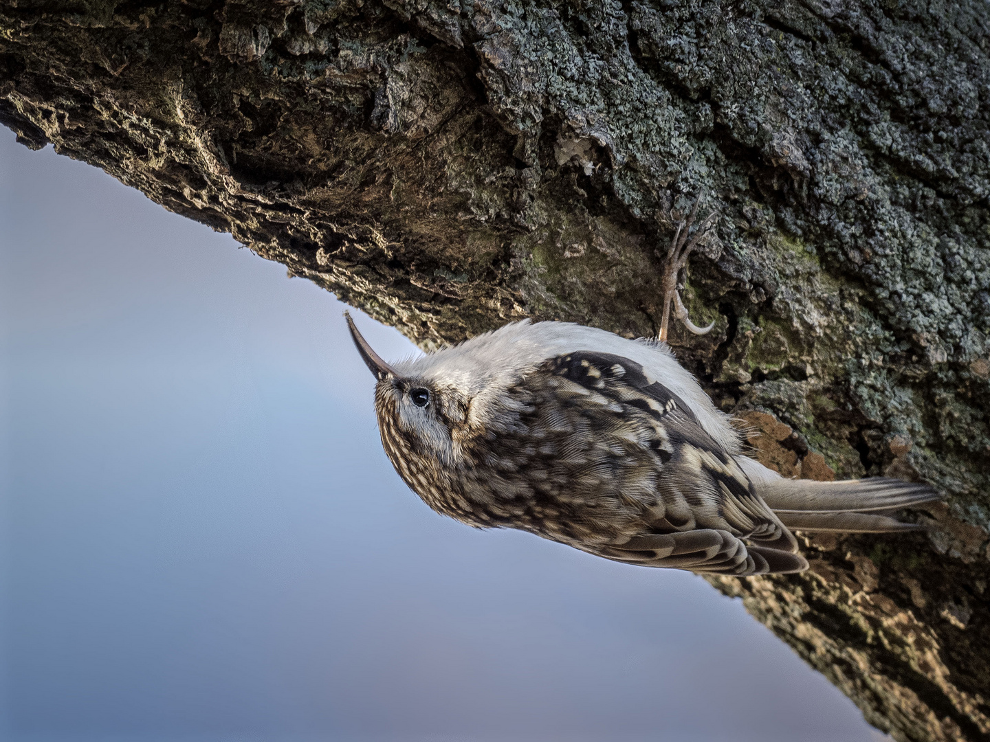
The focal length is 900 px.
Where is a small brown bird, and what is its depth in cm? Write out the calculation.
Location: (604, 454)
Edge pixels: (378, 387), (913, 530)
Size in pixels = sqrt((913 - 378)**2 + (530 - 387)**2) = 554 px
True size ~ 10.8 cm
Distance from the camera = focal length * true size / size in pixels = 900 * 10.8 / 554 = 17.5 cm
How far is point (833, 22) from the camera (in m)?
0.168
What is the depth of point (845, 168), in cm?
16.8
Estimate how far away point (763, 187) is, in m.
0.170
